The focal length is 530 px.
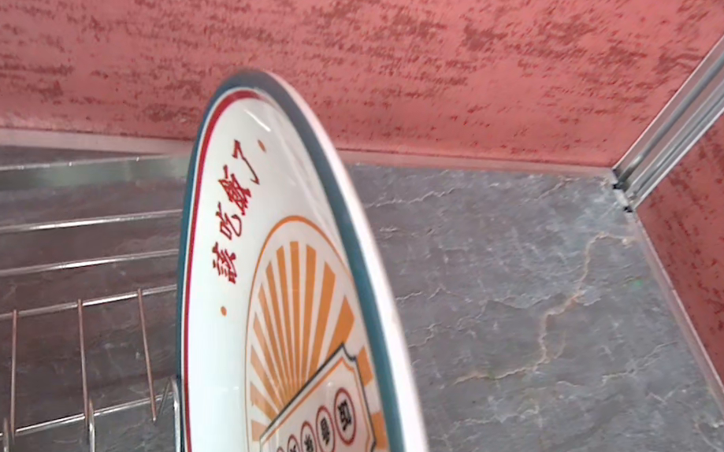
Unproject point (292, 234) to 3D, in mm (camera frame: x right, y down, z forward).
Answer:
(-19, 2, 152)

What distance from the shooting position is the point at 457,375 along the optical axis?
370 millimetres

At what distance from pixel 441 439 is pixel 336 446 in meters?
0.231

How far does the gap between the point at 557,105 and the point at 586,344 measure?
8.32 inches

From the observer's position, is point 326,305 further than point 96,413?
No

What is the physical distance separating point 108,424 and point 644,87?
1.641ft

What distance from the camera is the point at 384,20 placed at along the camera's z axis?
1.270 feet

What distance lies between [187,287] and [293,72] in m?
0.232

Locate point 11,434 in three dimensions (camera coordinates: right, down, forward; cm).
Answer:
(-17.8, 10.0, 29.4)

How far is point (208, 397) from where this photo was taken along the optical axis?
21.9 centimetres

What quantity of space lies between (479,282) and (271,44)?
230mm

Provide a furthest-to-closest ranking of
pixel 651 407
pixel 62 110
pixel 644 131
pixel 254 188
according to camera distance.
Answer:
pixel 644 131
pixel 62 110
pixel 651 407
pixel 254 188

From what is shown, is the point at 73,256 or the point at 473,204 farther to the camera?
the point at 473,204

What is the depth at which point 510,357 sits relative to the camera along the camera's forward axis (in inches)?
15.22

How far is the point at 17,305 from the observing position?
336 mm

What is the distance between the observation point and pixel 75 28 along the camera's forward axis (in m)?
0.367

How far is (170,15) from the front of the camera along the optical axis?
1.200 feet

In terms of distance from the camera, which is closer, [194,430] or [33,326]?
[194,430]

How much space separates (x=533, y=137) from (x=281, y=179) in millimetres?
420

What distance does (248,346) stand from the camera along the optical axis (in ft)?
0.629

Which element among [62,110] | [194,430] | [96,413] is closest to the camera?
[194,430]

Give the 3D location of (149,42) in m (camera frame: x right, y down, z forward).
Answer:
(-0.142, -0.117, 0.381)

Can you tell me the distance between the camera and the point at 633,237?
488mm
